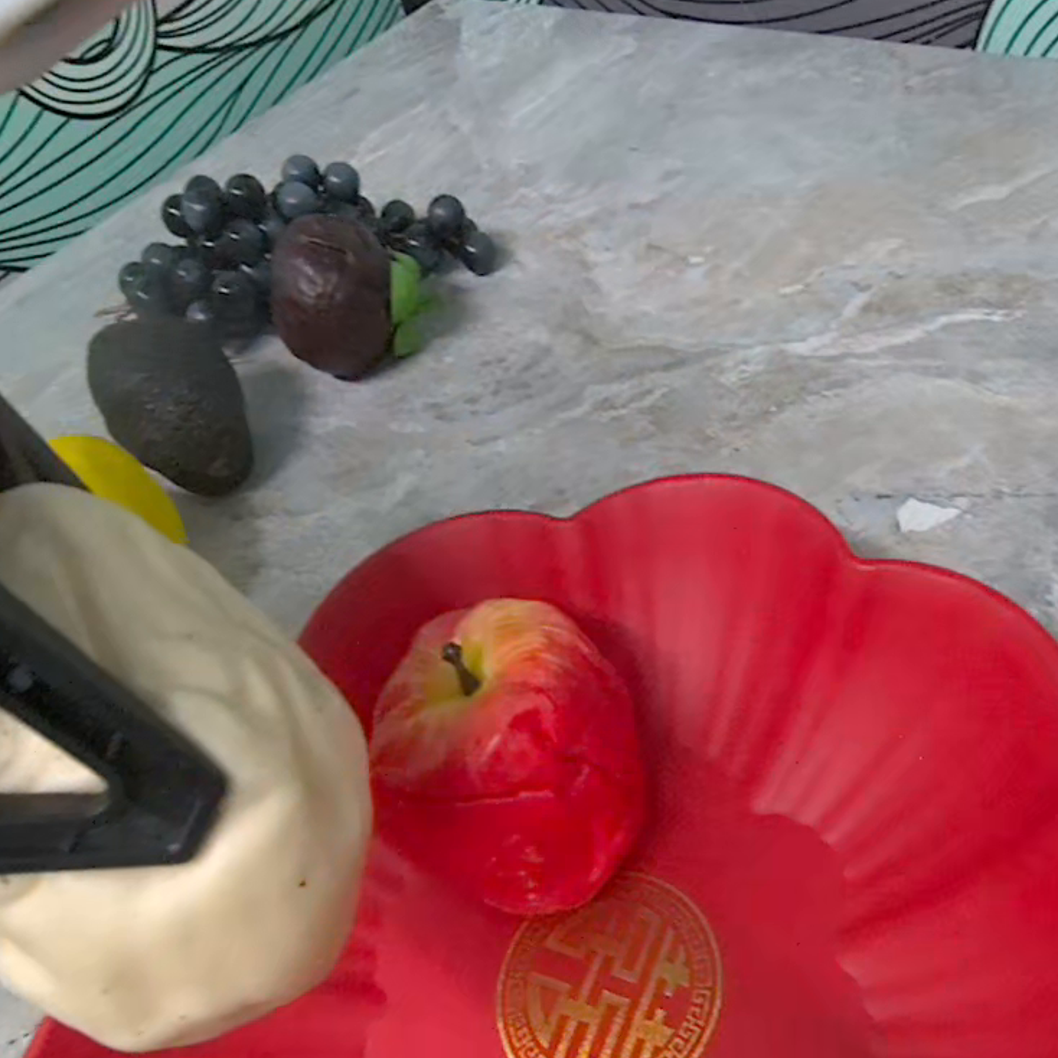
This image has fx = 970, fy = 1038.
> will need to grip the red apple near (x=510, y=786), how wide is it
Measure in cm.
Approximately 7.2 cm.
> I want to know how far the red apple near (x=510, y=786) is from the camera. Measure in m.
It's 0.224 m away.
